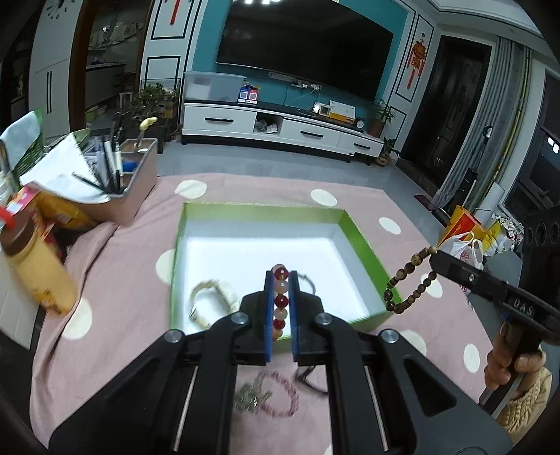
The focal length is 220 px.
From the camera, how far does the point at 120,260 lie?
26.1 centimetres

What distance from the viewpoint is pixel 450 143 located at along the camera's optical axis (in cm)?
210.9

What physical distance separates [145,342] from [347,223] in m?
0.362

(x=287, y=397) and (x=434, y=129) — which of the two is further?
(x=434, y=129)

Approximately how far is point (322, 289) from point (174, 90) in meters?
1.954

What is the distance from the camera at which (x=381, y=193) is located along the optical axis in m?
0.668

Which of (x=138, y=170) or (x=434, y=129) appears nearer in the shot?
(x=138, y=170)

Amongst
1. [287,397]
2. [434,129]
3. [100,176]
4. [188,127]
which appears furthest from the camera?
[434,129]

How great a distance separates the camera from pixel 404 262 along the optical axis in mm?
420

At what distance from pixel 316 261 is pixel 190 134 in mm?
1658

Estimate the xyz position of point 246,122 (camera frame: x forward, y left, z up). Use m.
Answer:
(1.647, 0.280, 0.826)

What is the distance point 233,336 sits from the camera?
71 millimetres

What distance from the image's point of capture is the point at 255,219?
345 mm

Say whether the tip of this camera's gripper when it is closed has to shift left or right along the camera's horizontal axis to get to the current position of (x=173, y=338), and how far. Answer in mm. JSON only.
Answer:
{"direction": "left", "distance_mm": 40}

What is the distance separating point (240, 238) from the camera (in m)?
0.363

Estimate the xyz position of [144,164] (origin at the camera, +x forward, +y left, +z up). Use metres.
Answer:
(0.339, 0.257, 0.108)

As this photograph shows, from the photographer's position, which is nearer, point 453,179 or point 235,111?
point 235,111

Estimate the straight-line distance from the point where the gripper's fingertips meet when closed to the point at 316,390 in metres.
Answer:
0.185

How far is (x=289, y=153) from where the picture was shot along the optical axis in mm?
1935

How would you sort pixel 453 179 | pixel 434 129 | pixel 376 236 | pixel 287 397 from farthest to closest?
1. pixel 434 129
2. pixel 453 179
3. pixel 376 236
4. pixel 287 397

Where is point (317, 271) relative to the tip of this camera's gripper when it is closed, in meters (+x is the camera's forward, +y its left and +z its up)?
(0.218, -0.064, -0.048)

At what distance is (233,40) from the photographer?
1.318 m

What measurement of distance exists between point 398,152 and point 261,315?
2841 mm

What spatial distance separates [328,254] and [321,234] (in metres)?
0.043

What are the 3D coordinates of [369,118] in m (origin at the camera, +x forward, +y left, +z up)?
(2.154, -1.046, 1.203)

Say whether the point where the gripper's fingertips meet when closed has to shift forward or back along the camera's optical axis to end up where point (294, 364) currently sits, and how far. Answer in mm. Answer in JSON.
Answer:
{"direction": "forward", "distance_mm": 91}

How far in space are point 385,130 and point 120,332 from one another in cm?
288.4
